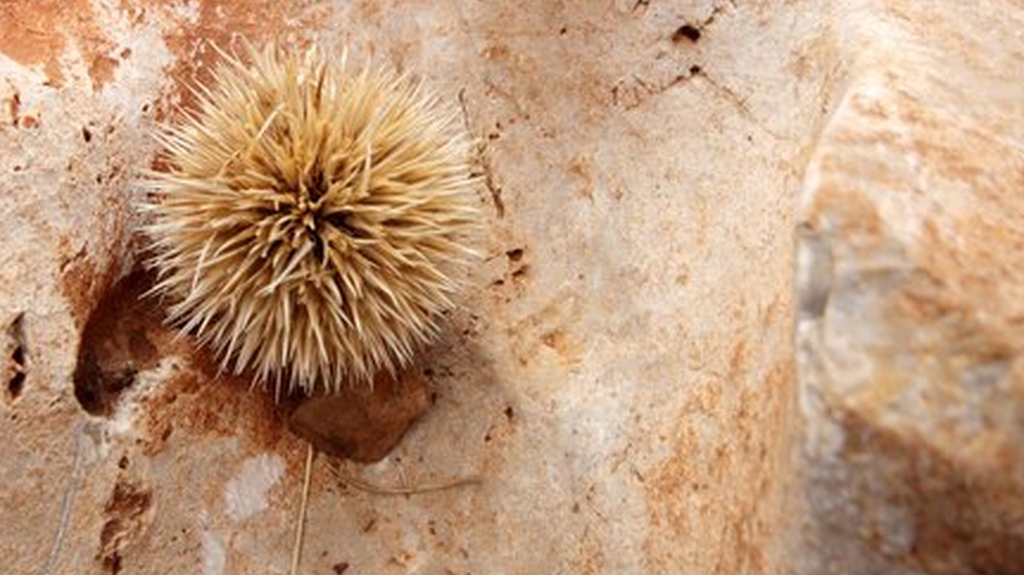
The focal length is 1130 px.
Prompt: From the camera, how far is the globe thistle at pixel (312, 219)?
Options: 158 millimetres | 61 millimetres | 98 millimetres | 255 millimetres
Response: 158 millimetres

Prompt: Give me the depth of pixel (711, 293).
Options: 115 millimetres | 169 millimetres | 79 millimetres
Response: 169 millimetres

Prompt: What's the straight distance from pixel (711, 293) over to the globe thistle at pixel (312, 219)?
Options: 89 millimetres | 129 millimetres | 61 millimetres | 42 millimetres
Response: 61 millimetres

Prompt: Estimate the distance from the camera to pixel (823, 260).
Options: 196 millimetres | 138 millimetres
Response: 138 millimetres

Prompt: What's the depth of pixel (174, 405) in this frame?
Options: 547 millimetres | 178 millimetres | 312 millimetres | 960 millimetres
Response: 178 millimetres

Prompt: Please estimate how far pixel (174, 405) lies from pixel (823, 260).
Options: 98 millimetres | 53 millimetres
Response: 98 millimetres

Prompt: distance camera pixel (602, 355)
Options: 183 millimetres | 338 millimetres
Response: 183 millimetres

